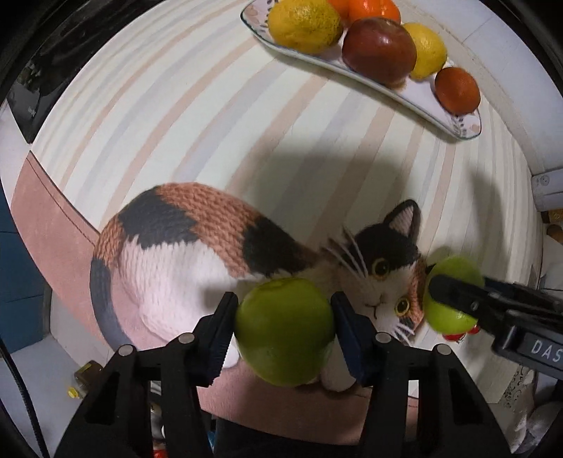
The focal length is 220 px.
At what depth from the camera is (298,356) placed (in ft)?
0.297

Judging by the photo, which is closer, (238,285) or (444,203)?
(238,285)

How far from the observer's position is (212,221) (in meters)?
0.131

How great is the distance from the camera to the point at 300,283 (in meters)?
0.106

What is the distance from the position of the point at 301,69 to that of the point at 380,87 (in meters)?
0.069

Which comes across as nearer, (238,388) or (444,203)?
(238,388)

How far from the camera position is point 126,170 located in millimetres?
124

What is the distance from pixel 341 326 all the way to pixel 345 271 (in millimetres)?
51

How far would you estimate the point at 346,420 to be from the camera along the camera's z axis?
0.451ft

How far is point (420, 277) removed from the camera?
5.82 inches

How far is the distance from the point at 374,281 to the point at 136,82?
267 mm

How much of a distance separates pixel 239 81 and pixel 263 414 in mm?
266

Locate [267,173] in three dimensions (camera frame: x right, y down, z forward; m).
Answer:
(-0.010, -0.043, 0.136)

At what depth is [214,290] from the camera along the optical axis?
0.130 metres

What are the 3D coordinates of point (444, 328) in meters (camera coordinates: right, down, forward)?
(0.109, 0.060, 0.105)

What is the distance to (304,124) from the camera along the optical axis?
14.0 centimetres

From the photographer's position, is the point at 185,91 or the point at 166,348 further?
the point at 185,91

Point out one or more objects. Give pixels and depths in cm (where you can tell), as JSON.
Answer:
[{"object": "dark red apple", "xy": [378, 50]}, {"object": "white oval plate", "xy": [422, 102], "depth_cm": 14.7}, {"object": "green apple", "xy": [285, 331], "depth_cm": 9.1}]
